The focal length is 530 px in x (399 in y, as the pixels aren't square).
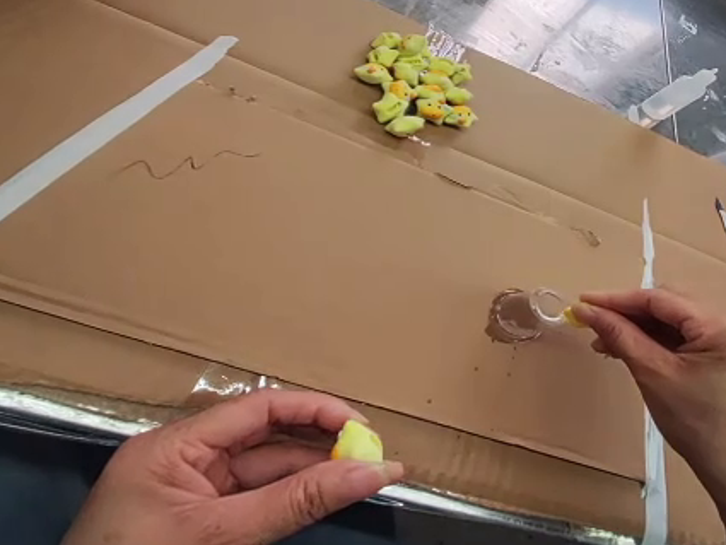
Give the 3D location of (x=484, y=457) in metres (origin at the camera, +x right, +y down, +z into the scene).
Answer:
(0.066, 0.116, 0.311)

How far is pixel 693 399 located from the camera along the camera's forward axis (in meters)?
0.237

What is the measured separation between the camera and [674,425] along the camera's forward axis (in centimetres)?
24.7

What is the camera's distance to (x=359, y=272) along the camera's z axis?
0.316 m

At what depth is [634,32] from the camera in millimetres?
569

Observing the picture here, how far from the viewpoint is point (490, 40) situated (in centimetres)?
46.0

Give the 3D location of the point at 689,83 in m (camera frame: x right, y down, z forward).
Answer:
(0.335, -0.247, 0.456)

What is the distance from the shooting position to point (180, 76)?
32.5 centimetres

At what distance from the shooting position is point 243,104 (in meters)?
0.331

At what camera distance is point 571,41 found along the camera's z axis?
0.513 m

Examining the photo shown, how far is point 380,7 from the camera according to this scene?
0.426 m
